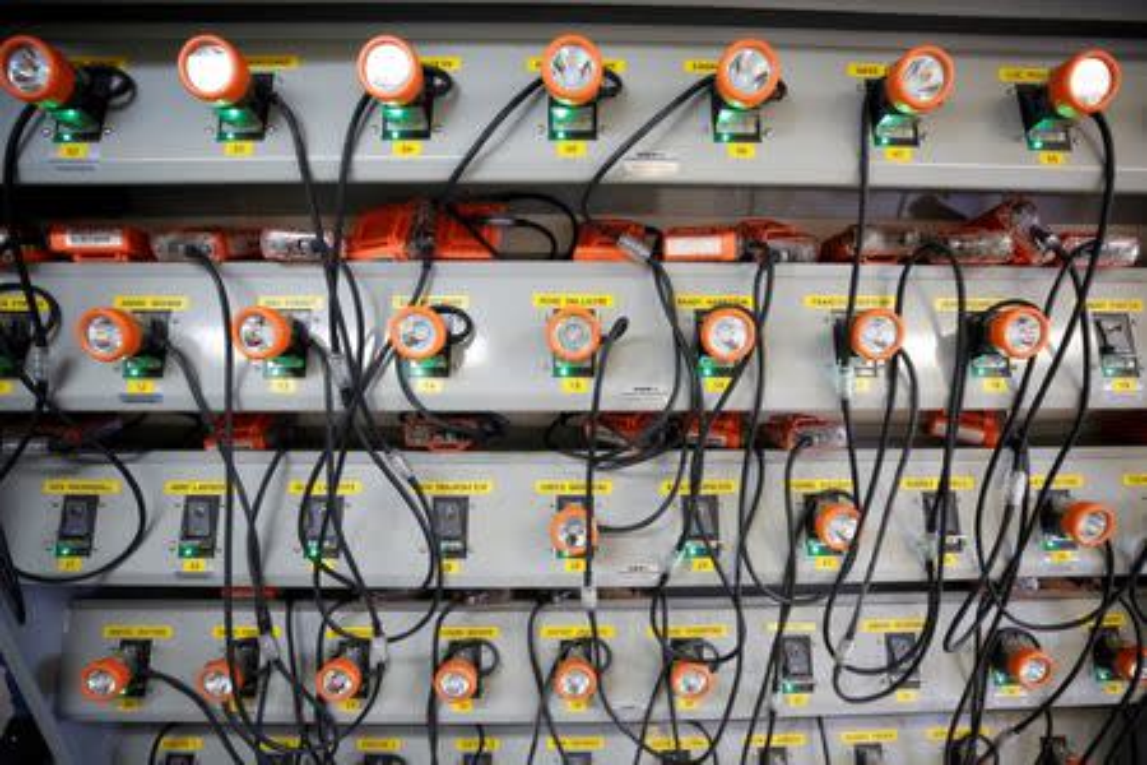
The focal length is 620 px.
[request] Is the orange cap at (225, 87) further back in the scene than the orange plastic housing at (98, 243)?
(A) Yes (B) No
[reply] B
[request] Looking at this photo, what's the depth of the reflective lamp housing at (228, 87)?
(A) 48.6 centimeters (B) 93.0 centimeters
[reply] A
[request] Of the spot at pixel (470, 47) and the spot at pixel (207, 636), which lies nearer to the camera?
(A) the spot at pixel (207, 636) (B) the spot at pixel (470, 47)
[reply] B
[request] More than 100 centimeters between the camera and the spot at pixel (365, 263)?
(A) Yes (B) No
[reply] B
